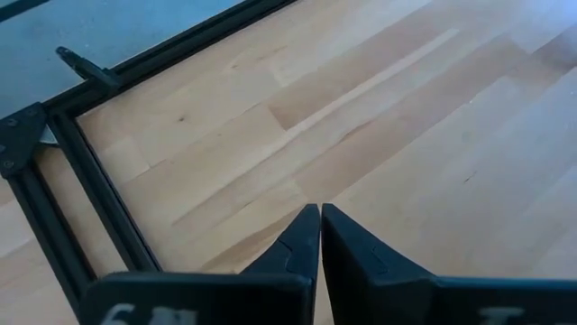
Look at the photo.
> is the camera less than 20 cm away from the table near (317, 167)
No
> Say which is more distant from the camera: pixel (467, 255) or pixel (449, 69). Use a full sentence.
Depth comparison of pixel (467, 255) and pixel (449, 69): the farther is pixel (449, 69).
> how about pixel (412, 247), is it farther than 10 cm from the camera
Yes
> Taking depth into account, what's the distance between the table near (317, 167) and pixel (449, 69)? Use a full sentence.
As the crow flies, the table near (317, 167) to pixel (449, 69) is 22.2 cm.
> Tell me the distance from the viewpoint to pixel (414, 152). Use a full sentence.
Seen from the camera, pixel (414, 152) lies at a depth of 34.6 cm.
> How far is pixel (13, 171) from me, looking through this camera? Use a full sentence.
Relative to the camera, pixel (13, 171) sits at a depth of 28.4 cm.
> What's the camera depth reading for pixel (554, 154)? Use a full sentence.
Looking through the camera, pixel (554, 154) is about 35.9 cm away.
